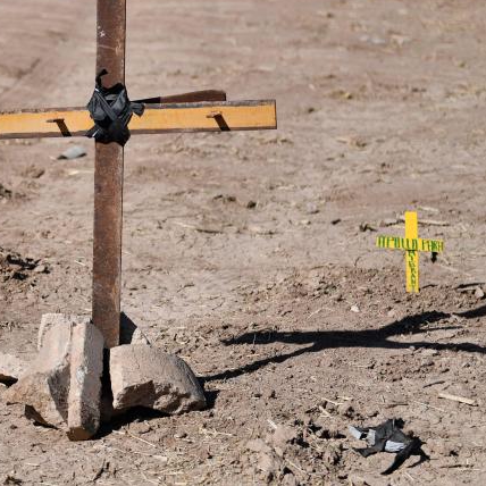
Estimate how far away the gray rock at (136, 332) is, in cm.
532.4
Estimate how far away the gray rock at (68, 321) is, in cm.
522.3
